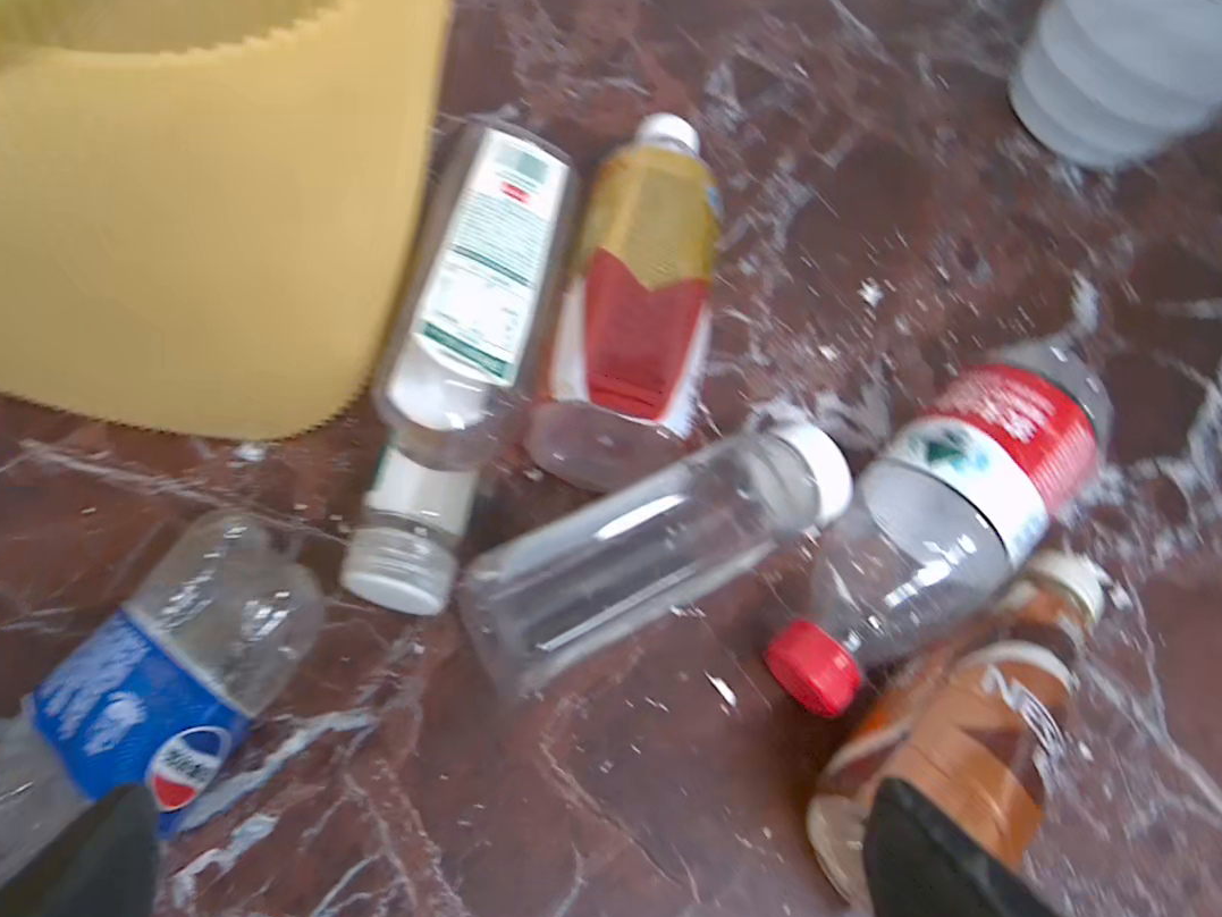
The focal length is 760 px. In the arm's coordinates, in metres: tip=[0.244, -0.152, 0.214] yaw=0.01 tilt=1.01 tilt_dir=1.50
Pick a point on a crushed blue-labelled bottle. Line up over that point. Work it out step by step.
Crushed blue-labelled bottle: pixel (154, 696)
Spot straight below the gripper: (427, 868)
Gap right in the picture ≈ -0.090 m
Gap up in the picture ≈ 0.044 m
Picture right, in the arm's axes = (cos(yaw), sin(yaw)) = (cos(0.01), sin(0.01)) = (1.000, 0.010)
Picture up, in the arm's axes = (-sin(yaw), cos(yaw)) = (-0.010, 1.000)
Move = gap right × picture right + gap up × picture up = -0.090 × (1.000, 0.010) + 0.044 × (-0.010, 1.000) = (-0.090, 0.043) m
Target = tip + move = (0.244, -0.152) + (-0.090, 0.043) = (0.154, -0.109) m
Distance to move = √((-0.090)² + 0.043²) = 0.100 m
Already lined up (within 0.02 m)? 0.100 ≥ 0.02, so no
